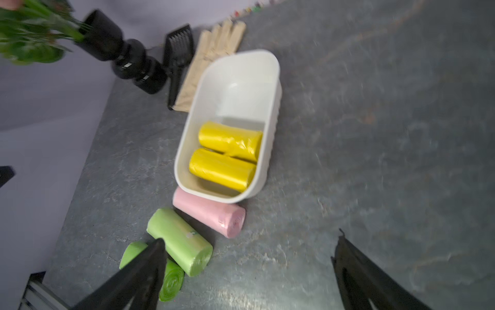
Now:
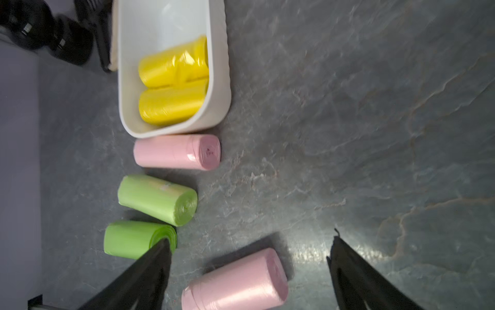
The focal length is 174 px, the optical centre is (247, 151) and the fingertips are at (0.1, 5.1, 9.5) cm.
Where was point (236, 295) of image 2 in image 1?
out of view
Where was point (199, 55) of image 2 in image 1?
[252, 145]
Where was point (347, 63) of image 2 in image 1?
[369, 196]
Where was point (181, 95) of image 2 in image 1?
[227, 169]
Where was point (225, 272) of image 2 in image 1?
out of view
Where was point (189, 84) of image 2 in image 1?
[236, 161]
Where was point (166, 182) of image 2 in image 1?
[191, 229]
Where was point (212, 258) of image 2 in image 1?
out of view
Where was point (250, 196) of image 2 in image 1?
[258, 274]
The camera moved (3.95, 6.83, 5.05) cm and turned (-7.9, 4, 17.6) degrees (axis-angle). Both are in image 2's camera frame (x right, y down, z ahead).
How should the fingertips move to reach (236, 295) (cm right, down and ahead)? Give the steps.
In image 1: out of view, so can't triangulate
Depth by eye ≈ 18.8 cm
Right of the camera ≈ -1.3 cm
Down from the camera ≈ 14.5 cm
Offset = (right, down, depth) - fingertips = (-1.3, 14.5, 18.8) - (0.1, 5.1, 9.5) = (-1.4, 9.4, 9.3) cm
Between the fingers? no
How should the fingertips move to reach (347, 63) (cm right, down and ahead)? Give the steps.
In image 1: (369, 196)
Lens distortion: small, but non-square pixels can throw off triangulation
Depth by eye ≈ 19.8 cm
Right of the camera ≈ 11.4 cm
Down from the camera ≈ -9.4 cm
Offset = (right, down, depth) - fingertips = (11.4, -9.4, 19.8) - (0.1, 5.1, 9.5) = (11.3, -14.5, 10.3) cm
Between the fingers? no
